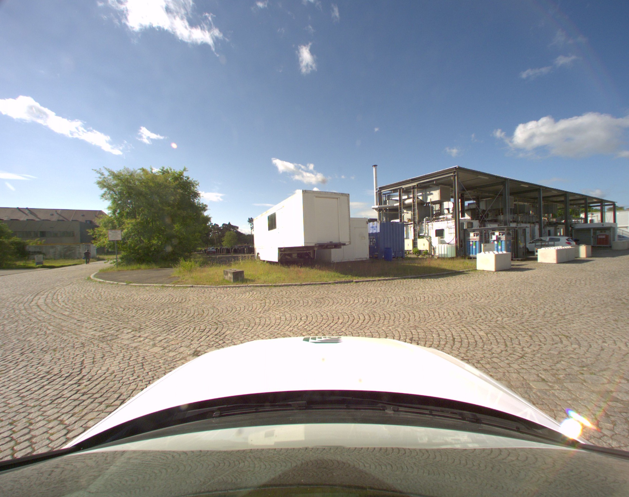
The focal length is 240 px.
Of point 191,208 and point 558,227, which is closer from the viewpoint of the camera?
point 191,208

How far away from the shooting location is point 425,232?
68.3ft

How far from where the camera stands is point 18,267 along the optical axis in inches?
912

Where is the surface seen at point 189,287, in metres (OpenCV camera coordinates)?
(-5.26, 1.61, 9.55)

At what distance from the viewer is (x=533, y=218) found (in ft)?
109

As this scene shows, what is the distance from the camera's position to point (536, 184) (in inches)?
954

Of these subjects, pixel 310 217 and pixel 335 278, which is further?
pixel 310 217

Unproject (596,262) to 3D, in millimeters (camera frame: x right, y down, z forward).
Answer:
(15493, 855, 13140)

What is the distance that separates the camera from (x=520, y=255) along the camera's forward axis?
16374 mm

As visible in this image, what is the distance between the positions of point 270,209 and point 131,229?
12.0m

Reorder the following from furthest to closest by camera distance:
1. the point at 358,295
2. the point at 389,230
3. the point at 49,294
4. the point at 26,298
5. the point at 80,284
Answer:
the point at 389,230 → the point at 80,284 → the point at 49,294 → the point at 26,298 → the point at 358,295

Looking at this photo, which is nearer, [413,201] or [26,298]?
[26,298]

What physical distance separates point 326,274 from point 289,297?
11.7 ft

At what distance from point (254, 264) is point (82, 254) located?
37.7 m

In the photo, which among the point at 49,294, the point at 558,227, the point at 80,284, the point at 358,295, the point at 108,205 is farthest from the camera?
the point at 558,227

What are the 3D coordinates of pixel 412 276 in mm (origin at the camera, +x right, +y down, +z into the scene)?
(3927, 1218, 9864)

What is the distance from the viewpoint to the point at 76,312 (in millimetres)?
6383

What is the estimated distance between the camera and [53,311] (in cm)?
651

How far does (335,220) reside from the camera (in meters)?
11.2

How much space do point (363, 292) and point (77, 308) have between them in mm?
8451

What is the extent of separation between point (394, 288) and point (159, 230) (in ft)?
69.1

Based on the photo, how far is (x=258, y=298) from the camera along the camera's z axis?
7174mm

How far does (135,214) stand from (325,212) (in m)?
20.3
